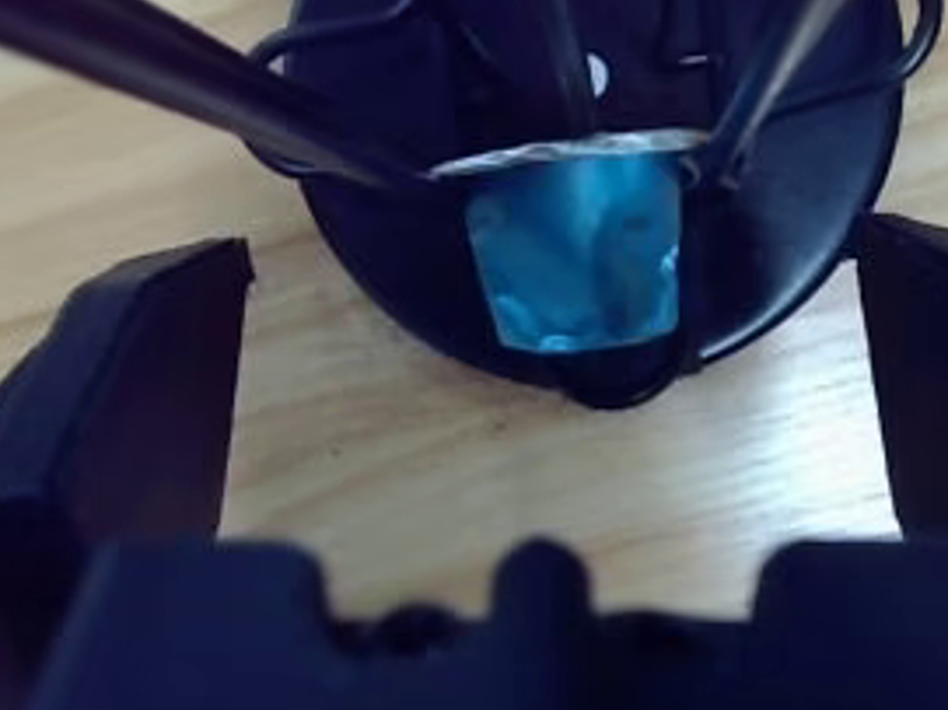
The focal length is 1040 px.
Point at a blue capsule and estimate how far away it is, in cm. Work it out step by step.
Pixel: (575, 260)
Edges: (472, 261), (680, 233)
Size in the image = sqrt((680 - 472)^2 + (261 - 233)^2) = 210 px
Real size ≈ 2.6 cm
Distance from the camera = focal length * real size / size in the image = 1040 * 2.6 / 210 = 12.9 cm
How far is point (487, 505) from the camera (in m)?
0.20
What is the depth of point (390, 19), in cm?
18.4
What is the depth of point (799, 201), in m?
0.18
